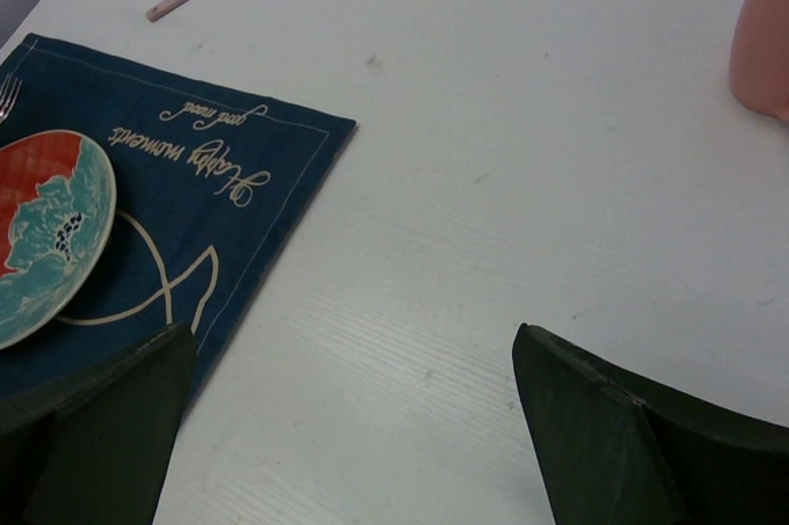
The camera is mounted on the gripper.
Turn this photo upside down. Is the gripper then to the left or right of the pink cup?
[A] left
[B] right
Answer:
B
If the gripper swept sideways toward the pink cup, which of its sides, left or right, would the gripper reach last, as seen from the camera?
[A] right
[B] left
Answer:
A
